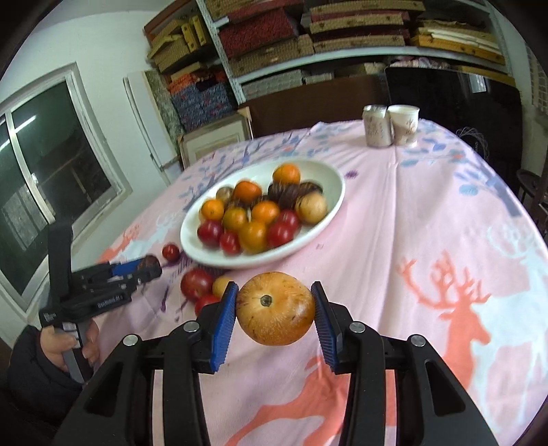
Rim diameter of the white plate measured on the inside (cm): 24.6 centimetres
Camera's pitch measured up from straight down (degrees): 56°
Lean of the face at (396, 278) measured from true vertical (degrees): 90°
